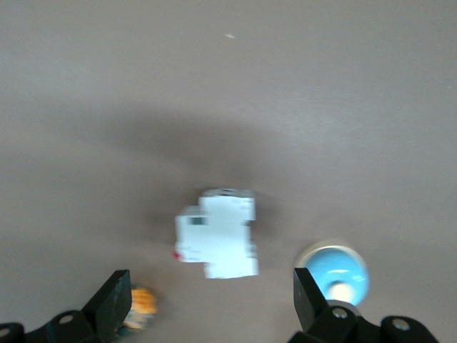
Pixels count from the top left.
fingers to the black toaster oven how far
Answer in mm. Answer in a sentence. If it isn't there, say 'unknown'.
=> unknown
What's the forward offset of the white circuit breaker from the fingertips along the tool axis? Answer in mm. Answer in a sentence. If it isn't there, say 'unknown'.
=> The axial distance from the jaws to the white circuit breaker is 82 mm.
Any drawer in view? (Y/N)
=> N
